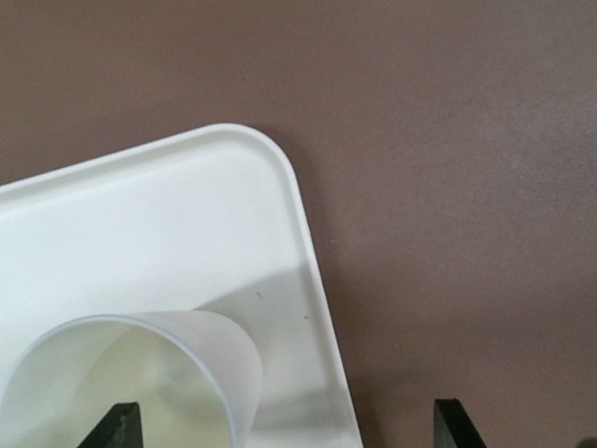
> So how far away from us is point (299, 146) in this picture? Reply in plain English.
Somewhere near 9.0 inches.
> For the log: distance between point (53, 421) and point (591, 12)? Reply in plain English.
They're about 10.7 inches apart.
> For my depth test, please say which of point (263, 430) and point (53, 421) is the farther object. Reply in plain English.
Point (263, 430) sits farther back.
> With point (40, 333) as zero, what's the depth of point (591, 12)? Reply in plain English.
Estimated -1.4 inches.
